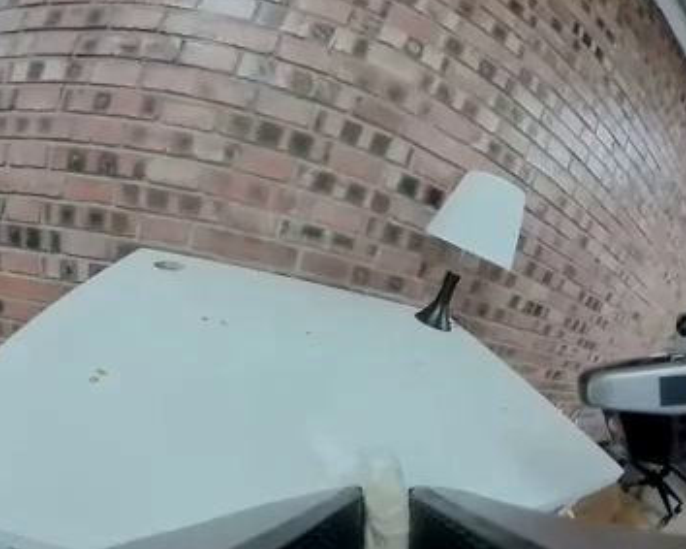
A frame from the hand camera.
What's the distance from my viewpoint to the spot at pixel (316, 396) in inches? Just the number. 11.4
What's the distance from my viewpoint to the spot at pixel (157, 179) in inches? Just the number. 22.7
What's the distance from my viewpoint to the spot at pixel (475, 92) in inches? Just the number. 26.0
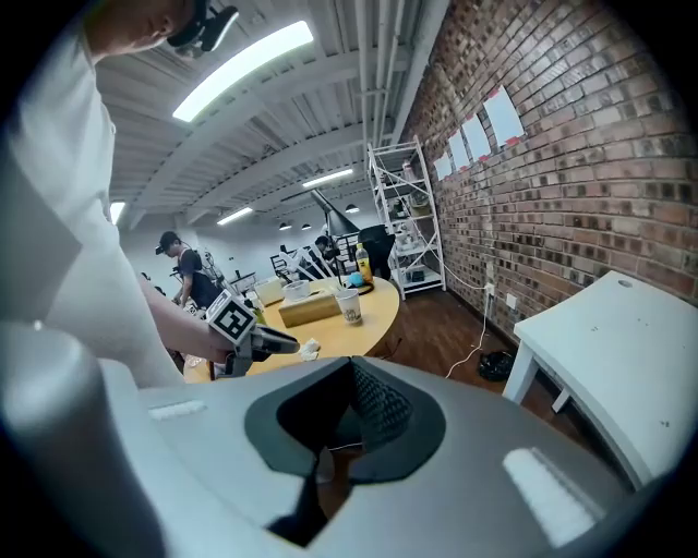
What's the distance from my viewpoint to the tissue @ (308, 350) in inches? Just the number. 15.9
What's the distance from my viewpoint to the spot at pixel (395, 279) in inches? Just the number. 95.2
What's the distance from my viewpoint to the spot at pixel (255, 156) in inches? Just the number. 100.6
